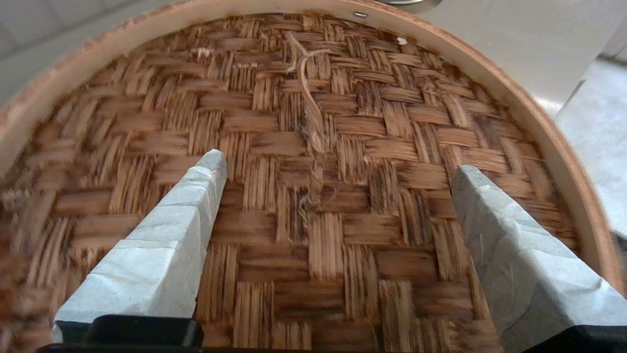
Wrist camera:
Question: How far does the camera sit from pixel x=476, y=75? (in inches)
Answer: Pixel x=476, y=75 sits about 7.4 in away.

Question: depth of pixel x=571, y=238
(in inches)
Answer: It's about 5.5 in away.

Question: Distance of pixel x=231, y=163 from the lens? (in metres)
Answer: I'd estimate 0.145 m.

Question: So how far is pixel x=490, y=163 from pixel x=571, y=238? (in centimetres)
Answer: Best guess: 4.7 cm.

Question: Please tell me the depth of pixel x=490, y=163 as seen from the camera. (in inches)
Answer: About 6.2 in.

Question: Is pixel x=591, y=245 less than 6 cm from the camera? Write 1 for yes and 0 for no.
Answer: 0

